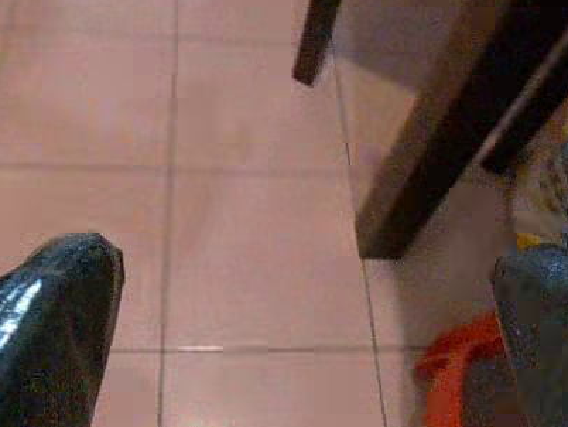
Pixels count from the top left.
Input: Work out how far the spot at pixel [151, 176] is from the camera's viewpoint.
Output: Estimated at 0.893 meters.
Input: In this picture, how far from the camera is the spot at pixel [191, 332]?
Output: It's roughly 0.773 meters from the lens.
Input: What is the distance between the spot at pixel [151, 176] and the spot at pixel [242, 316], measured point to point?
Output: I get 0.267 meters.
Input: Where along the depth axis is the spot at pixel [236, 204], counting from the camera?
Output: The camera is 0.890 meters from the spot at pixel [236, 204].
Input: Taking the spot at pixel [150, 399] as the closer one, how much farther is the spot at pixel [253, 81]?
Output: Around 0.313 meters deeper.
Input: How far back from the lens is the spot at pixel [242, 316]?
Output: That's 0.798 meters.
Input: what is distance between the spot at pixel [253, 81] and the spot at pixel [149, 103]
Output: 0.191 meters or so.
